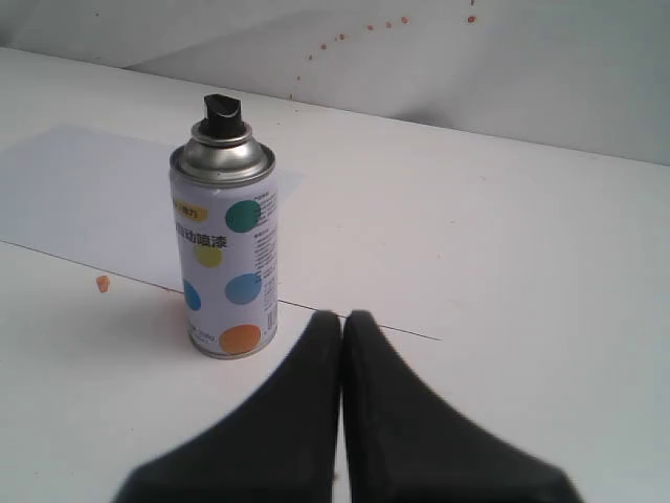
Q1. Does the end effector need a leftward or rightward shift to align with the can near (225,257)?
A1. Left, as far as I can tell.

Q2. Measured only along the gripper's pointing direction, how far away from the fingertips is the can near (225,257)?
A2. It's 6.7 in.

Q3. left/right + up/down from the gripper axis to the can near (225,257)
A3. It's 2.4 in left and 1.7 in down in the gripper's frame.

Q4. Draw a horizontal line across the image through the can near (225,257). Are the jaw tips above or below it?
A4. The jaw tips appear below the can near (225,257) in the image.

